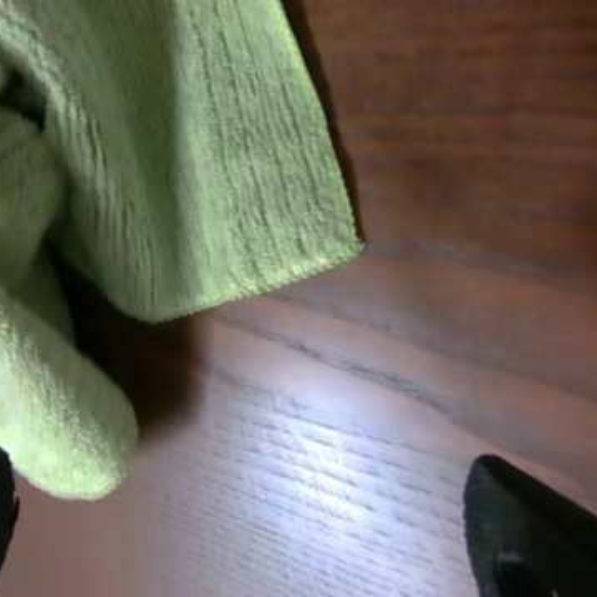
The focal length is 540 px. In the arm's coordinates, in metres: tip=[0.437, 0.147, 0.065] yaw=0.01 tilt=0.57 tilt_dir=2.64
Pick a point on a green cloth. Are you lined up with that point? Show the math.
Green cloth: at (105, 123)
Where the gripper would land: (361, 378)
Error right in the image ≈ -0.075 m
Error up in the image ≈ 0.076 m
Image right, in the arm's axes = (cos(yaw), sin(yaw)) = (cos(0.01), sin(0.01)) = (1.000, 0.010)
Image up, in the arm's axes = (-sin(yaw), cos(yaw)) = (-0.010, 1.000)
Move = error right × image right + error up × image up = -0.075 × (1.000, 0.010) + 0.076 × (-0.010, 1.000) = (-0.076, 0.075) m
Target = tip + move = (0.437, 0.147) + (-0.076, 0.075) = (0.361, 0.222) m
Distance to move = √((-0.076)² + 0.075²) = 0.107 m
Lined up (within 0.02 m)? 0.107 ≥ 0.02, so no
